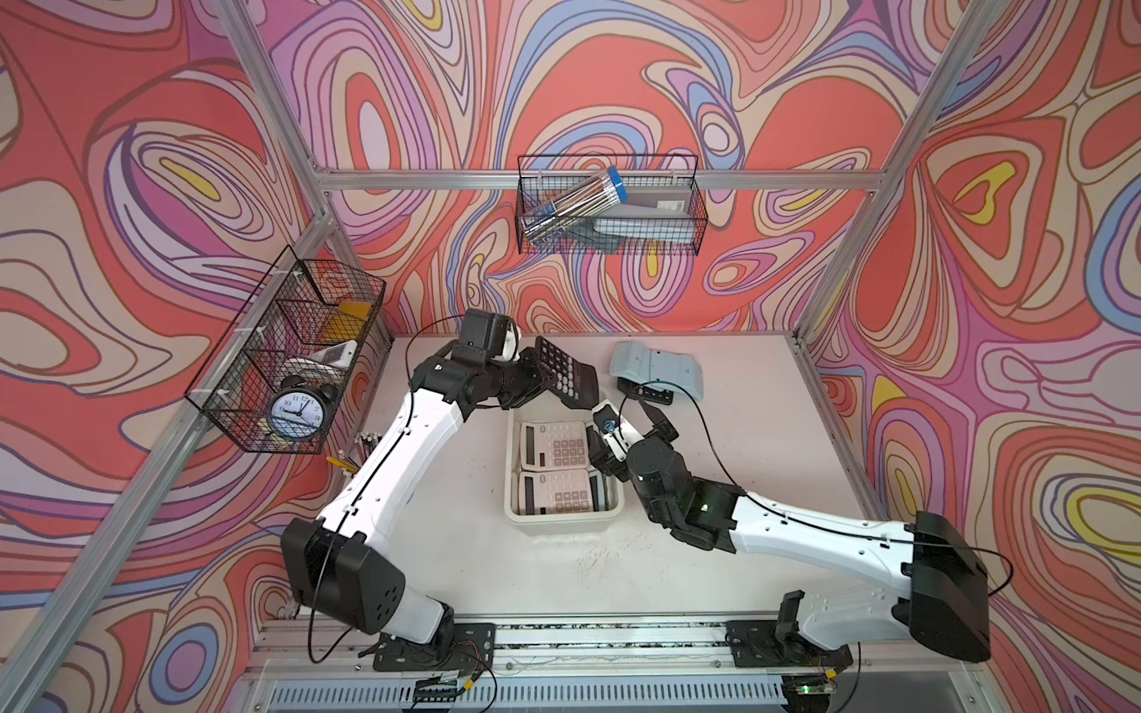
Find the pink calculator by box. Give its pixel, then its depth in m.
(541, 492), 0.886 m
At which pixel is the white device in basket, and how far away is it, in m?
(341, 355), 0.741 m
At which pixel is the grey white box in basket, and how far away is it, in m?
(647, 212), 0.899 m
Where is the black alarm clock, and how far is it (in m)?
(299, 411), 0.687 m
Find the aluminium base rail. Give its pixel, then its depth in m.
(540, 666), 0.735 m
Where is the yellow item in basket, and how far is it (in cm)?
(346, 324), 79.6 cm
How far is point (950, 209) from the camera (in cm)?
77.2
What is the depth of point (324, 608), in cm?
43.7
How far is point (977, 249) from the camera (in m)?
0.717
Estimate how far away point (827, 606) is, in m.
0.597
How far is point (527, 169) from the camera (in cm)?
91.6
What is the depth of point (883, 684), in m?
0.709
